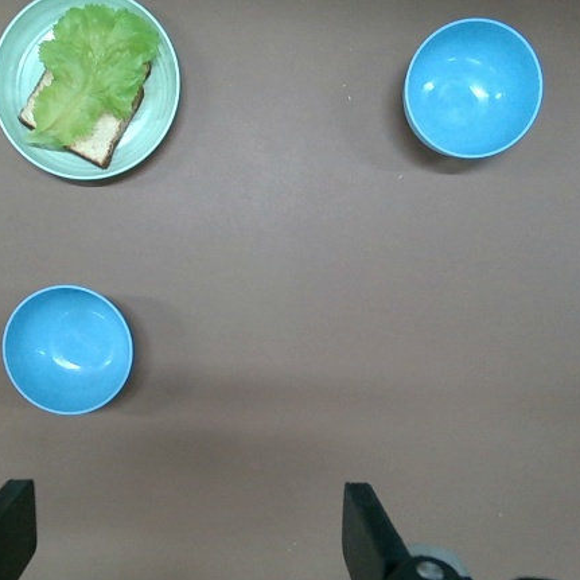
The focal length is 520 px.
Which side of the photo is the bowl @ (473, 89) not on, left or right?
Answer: Left.
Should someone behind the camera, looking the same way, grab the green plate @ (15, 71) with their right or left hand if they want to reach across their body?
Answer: Right.
